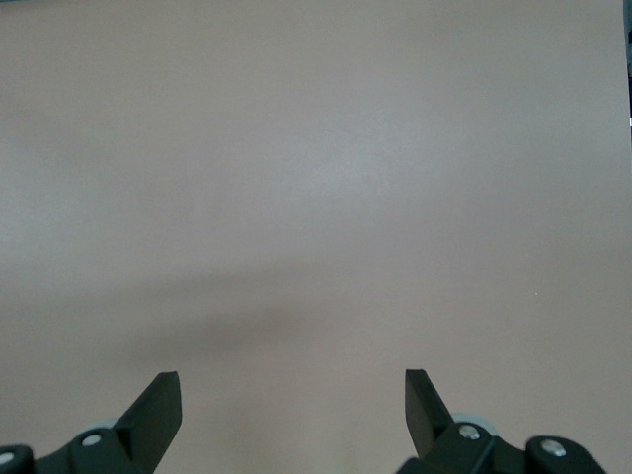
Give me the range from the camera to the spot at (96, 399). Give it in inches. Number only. 26.0
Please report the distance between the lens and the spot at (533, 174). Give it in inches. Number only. 25.9
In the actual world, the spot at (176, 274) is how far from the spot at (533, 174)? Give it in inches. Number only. 25.2
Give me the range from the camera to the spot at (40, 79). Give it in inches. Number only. 24.8
